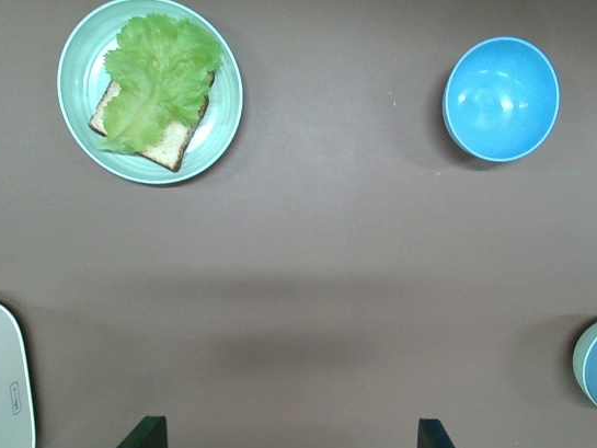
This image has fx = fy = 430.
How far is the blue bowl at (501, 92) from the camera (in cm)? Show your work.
Physical size ≈ 13.1 cm
Edge pixels: (449, 78), (555, 120)
Size in pixels = √((555 − 449)² + (120 − 78)²) = 114 px
Depth = focal length × physical size ÷ size in pixels = 430 × 13.1 ÷ 114 = 49.4 cm
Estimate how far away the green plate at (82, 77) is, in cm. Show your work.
Physical size ≈ 19.7 cm
Edge pixels: (58, 92), (242, 92)
Size in pixels = 242 − 58 = 184 px
Depth = focal length × physical size ÷ size in pixels = 430 × 19.7 ÷ 184 = 46.0 cm
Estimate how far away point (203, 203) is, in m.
0.508
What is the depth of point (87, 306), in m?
0.517
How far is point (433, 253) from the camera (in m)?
0.543
